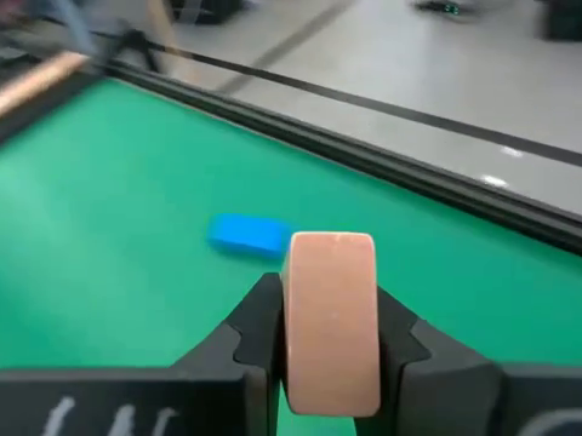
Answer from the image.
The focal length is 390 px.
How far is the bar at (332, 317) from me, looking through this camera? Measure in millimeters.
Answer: roughly 73mm
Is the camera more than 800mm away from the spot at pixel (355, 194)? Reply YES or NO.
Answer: NO
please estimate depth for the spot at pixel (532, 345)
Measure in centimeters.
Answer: roughly 24.8cm
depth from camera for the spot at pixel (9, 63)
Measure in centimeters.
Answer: roughly 279.2cm
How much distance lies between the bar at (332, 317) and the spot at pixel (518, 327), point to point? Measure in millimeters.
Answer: roughly 233mm
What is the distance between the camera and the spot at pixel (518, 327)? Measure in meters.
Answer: roughly 0.256m
